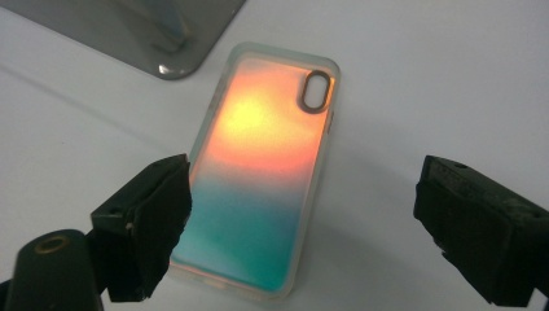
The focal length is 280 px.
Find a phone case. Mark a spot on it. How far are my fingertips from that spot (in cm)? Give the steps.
Where the fingertips would meet: at (296, 171), depth ≈ 11.2 cm
Phone case: at (257, 154), depth ≈ 17.1 cm
Ahead = object depth − fingertip depth = 17.1 − 11.2 = 5.9 cm
Right of the fingertips ≈ -1.9 cm
Down from the fingertips ≈ -0.7 cm
Total distance = √(ahead² + right² + down²) = √(5.9² + (-1.9)² + (-0.7)²) = 6.2 cm
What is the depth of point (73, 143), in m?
0.172
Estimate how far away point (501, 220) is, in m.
0.062
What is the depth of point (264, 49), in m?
0.197
